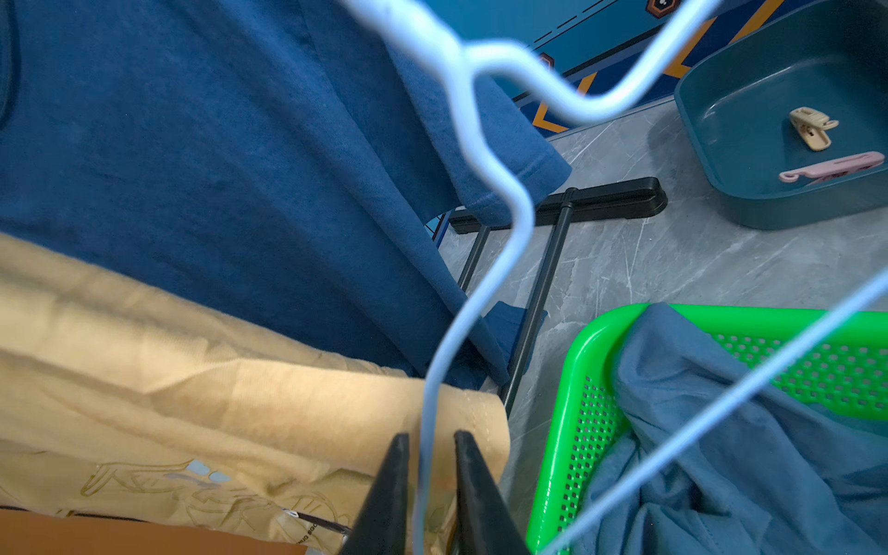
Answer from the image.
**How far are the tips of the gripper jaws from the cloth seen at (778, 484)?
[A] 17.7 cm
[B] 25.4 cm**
[B]

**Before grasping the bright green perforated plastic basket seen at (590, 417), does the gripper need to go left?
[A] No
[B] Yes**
[A]

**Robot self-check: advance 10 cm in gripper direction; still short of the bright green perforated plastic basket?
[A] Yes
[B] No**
[A]

